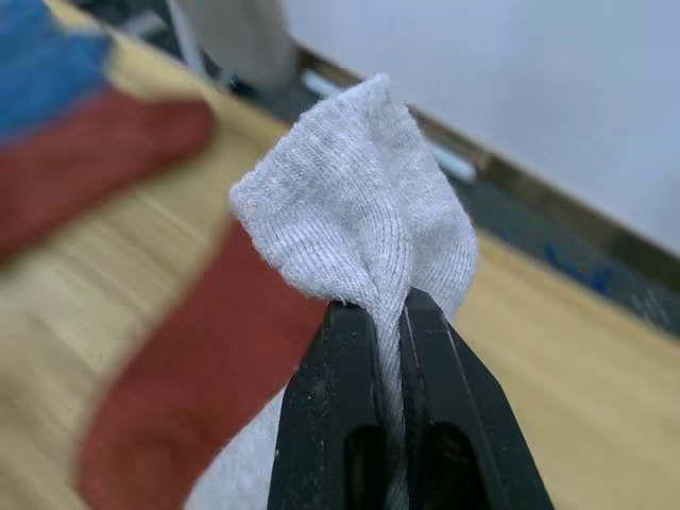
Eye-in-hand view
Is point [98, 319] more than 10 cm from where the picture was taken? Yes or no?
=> Yes.
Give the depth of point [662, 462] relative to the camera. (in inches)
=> Approximately 8 in.
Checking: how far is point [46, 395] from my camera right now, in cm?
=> Approximately 21 cm.
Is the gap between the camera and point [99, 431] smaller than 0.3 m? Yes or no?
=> Yes.
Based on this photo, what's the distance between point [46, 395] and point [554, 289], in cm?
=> Approximately 28 cm.
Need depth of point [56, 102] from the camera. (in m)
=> Approximately 0.30 m.
